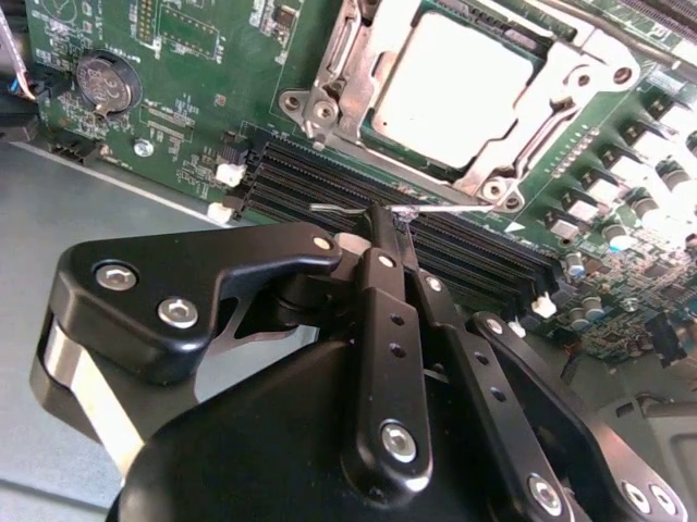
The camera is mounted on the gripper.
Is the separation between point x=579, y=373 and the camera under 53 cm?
yes
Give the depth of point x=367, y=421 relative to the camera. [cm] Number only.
6.4
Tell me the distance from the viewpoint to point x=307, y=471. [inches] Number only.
2.4
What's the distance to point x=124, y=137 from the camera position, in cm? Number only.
17.9
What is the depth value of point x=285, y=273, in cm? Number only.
10.2
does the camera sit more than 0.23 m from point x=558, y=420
no
